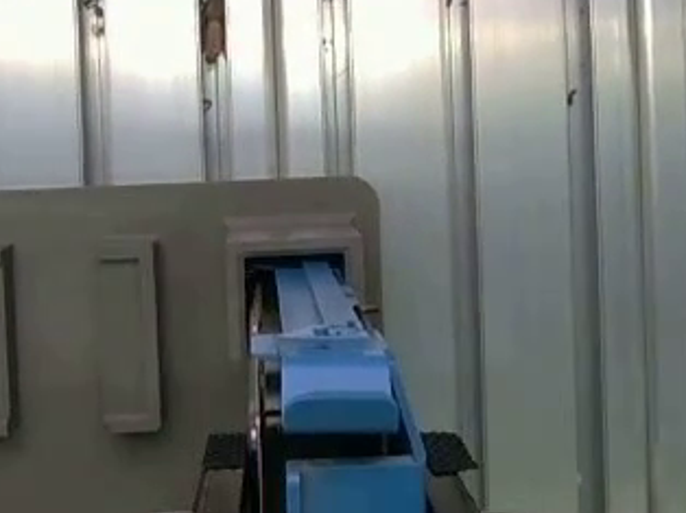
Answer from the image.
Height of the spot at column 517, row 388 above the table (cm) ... 0
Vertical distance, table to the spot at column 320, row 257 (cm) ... 4
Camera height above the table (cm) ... 28
